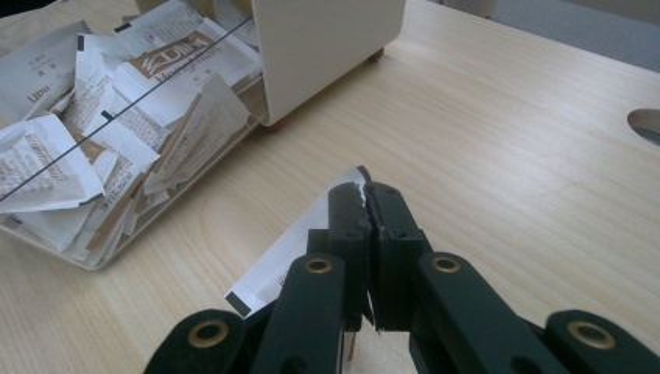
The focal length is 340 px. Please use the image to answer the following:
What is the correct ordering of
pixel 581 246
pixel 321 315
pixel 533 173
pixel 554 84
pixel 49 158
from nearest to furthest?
pixel 321 315 < pixel 49 158 < pixel 581 246 < pixel 533 173 < pixel 554 84

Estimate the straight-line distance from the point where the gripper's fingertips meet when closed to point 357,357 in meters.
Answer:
0.070

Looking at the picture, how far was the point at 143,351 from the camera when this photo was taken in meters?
0.140

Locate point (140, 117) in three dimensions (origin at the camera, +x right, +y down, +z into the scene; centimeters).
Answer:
(-9.4, -3.4, 16.8)

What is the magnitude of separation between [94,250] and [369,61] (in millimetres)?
241

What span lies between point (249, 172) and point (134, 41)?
10.5cm

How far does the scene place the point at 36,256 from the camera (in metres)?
0.169

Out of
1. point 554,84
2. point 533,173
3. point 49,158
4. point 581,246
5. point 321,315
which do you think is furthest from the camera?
point 554,84

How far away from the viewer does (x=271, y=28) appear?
0.172 metres

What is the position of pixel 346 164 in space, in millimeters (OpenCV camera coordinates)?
(11, -14, 212)

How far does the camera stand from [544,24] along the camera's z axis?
157.1 cm

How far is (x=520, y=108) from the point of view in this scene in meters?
0.251

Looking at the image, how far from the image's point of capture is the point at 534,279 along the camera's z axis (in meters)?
0.162

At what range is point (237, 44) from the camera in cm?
19.1

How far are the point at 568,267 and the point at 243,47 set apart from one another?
0.677ft

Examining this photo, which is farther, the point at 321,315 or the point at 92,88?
the point at 92,88

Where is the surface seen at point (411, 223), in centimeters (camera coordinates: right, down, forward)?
(2.0, 0.9, 8.3)

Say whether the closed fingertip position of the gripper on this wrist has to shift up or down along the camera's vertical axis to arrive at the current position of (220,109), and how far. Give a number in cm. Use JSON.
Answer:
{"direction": "up", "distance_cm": 4.6}

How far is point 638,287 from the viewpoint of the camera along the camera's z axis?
0.160 m

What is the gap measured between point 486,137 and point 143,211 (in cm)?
21.3

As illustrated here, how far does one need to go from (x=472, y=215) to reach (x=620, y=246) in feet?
0.244

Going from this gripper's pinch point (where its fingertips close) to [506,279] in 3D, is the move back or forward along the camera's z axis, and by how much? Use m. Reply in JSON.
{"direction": "forward", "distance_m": 0.050}

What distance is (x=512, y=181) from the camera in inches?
8.01

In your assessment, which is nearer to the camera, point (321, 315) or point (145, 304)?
point (321, 315)

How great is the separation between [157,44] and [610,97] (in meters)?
0.324

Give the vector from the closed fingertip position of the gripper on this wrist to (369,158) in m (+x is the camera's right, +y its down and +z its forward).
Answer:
(0.017, -0.025, 0.104)
